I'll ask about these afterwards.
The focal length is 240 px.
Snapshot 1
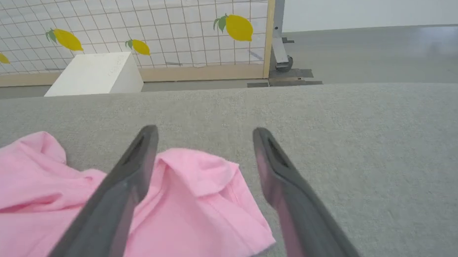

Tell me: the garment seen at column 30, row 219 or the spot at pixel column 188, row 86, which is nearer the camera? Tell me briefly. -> Should be the garment seen at column 30, row 219.
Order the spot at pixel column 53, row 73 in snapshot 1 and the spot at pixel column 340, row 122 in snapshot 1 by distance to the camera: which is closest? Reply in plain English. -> The spot at pixel column 340, row 122 in snapshot 1, I think.
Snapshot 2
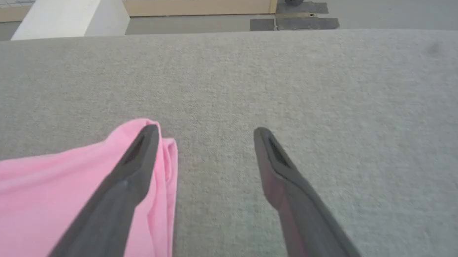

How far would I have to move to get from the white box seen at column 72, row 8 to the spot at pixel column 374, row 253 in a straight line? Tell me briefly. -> About 76.2 centimetres.
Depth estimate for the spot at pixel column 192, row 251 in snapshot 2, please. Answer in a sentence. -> It's 14.4 centimetres away.
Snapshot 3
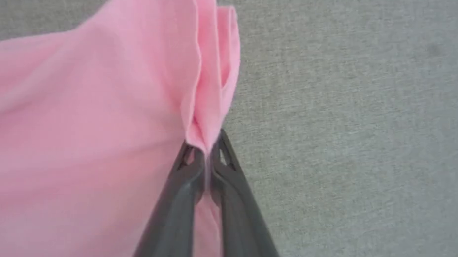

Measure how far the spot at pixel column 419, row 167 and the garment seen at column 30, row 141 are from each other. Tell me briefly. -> approx 21.5 centimetres
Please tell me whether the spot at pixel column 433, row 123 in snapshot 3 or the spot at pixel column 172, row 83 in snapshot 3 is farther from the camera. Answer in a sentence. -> The spot at pixel column 433, row 123 in snapshot 3 is further.
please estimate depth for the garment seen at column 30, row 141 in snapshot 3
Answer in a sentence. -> The camera is 9.6 centimetres from the garment seen at column 30, row 141 in snapshot 3.
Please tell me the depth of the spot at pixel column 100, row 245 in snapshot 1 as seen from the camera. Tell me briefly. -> 6.0 centimetres.
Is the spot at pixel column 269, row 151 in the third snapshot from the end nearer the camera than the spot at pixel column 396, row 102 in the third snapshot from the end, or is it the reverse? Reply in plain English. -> Looks like the spot at pixel column 269, row 151 in the third snapshot from the end.
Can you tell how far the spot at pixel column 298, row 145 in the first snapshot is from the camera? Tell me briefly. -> About 25.6 centimetres.
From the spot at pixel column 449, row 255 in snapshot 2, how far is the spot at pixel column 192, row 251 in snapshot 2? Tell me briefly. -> About 14.1 centimetres.
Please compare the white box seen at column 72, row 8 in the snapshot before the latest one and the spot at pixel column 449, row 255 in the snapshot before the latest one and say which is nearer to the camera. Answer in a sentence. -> That's the spot at pixel column 449, row 255 in the snapshot before the latest one.
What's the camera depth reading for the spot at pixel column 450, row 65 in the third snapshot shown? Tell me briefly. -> Somewhere near 16.5 centimetres.
